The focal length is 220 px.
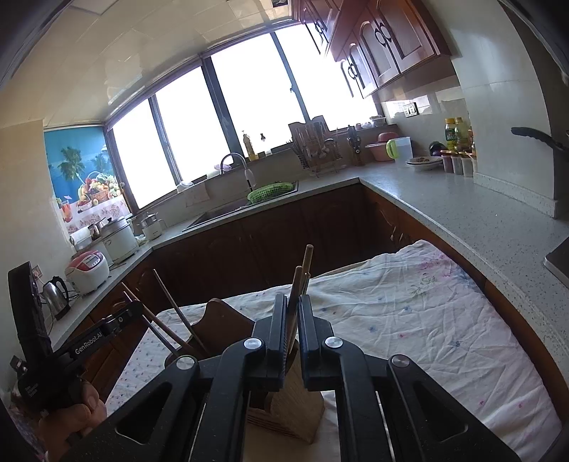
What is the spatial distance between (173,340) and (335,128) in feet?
5.658

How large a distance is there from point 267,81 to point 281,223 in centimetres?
121.4

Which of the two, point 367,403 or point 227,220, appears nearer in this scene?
point 367,403

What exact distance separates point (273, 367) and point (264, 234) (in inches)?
44.35

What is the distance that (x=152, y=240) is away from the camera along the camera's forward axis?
1.446 metres

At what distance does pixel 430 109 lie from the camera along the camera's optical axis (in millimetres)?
843

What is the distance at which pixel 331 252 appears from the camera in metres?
1.194

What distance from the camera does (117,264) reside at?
3.837ft

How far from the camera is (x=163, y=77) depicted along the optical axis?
50.70 inches

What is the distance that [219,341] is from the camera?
204 millimetres

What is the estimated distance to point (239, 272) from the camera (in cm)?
128.7

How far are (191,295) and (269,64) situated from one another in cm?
188.2

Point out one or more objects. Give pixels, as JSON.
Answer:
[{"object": "wooden chopstick", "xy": [294, 288]}]

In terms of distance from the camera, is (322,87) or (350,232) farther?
(322,87)

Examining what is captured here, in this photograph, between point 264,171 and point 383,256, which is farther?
point 264,171

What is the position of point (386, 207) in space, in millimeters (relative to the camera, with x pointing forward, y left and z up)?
(777, -373, 138)

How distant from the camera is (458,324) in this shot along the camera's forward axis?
229 mm

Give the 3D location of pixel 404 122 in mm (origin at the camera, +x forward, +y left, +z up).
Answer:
(1194, -805, 842)
